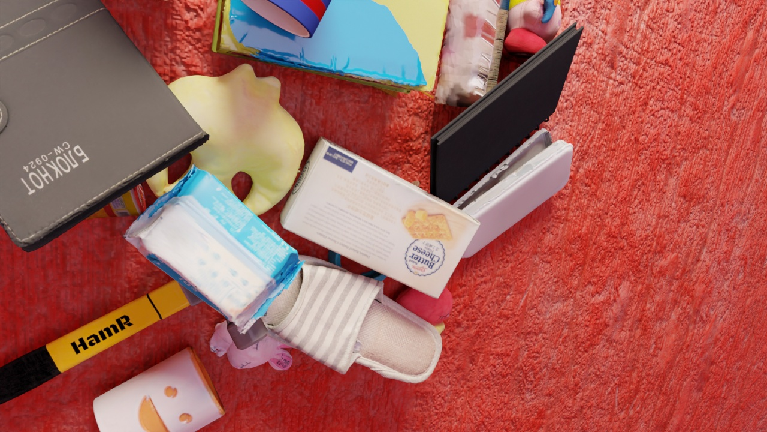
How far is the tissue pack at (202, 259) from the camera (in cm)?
51.1
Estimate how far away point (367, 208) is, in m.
0.603
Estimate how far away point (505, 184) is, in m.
0.719
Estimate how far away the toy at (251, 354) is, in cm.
63.4
